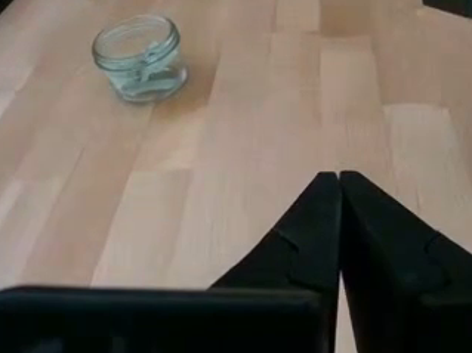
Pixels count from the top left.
To fit around the container at <135, 49>, the fingers should spread 6.3 centimeters.
Seen from the camera, the container at <135, 49> lies at a depth of 39.3 centimeters.
